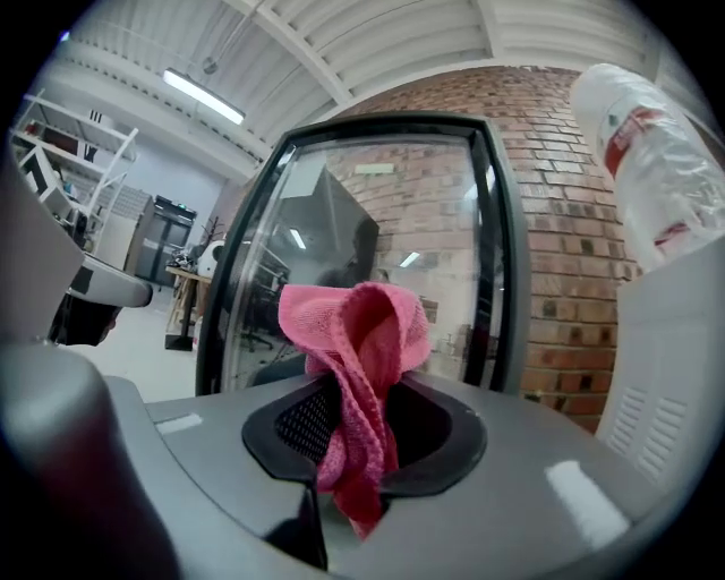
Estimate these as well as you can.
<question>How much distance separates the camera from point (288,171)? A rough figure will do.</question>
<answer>10 inches</answer>
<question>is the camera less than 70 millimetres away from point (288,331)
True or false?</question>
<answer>False</answer>
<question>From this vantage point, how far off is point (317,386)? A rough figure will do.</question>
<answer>3 inches</answer>
